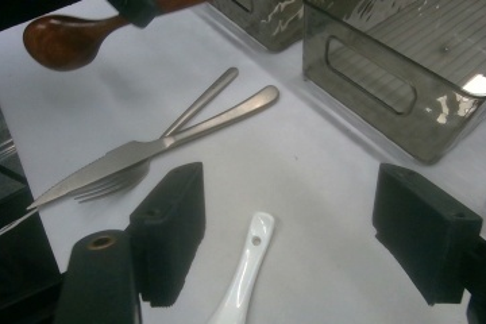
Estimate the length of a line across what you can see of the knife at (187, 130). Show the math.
Physical size ≈ 21.5 cm
Opposite edges: (48, 189), (277, 92)
Size in the image = √((277 - 48)² + (189 - 92)²) = 249 px
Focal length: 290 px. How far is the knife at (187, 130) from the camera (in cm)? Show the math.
Distance from the camera = focal length × physical size / size in the image = 290 × 21.5 / 249 = 25.0 cm
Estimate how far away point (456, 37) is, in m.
0.304
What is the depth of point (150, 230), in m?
0.068
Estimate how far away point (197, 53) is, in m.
0.328
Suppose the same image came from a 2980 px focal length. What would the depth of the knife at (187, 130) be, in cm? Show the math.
Distance from the camera = focal length × physical size / size in the image = 2980 × 21.5 / 249 = 257.3 cm
